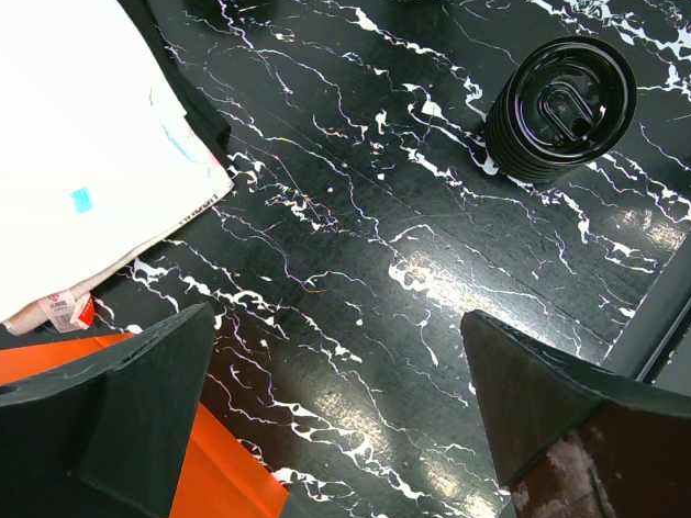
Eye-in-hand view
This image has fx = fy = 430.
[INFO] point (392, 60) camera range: 16.2 inches
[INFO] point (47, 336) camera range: 16.1 inches
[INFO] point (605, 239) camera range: 15.1 inches
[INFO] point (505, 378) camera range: 4.4 inches
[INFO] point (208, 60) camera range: 16.7 inches
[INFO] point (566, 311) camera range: 15.0 inches
